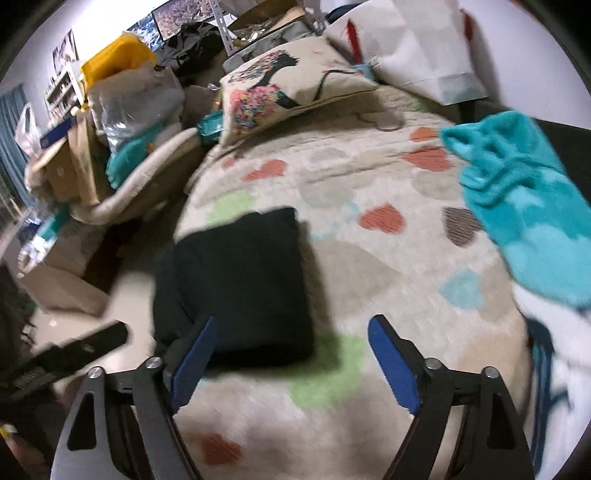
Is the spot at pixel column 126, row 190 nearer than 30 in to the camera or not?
Yep.
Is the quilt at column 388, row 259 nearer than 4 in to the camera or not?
Nope.
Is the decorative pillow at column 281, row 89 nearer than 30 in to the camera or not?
Yep.
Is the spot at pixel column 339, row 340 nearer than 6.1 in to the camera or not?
Nope.
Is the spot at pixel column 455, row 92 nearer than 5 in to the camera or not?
Nope.
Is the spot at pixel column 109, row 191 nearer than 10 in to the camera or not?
Nope.
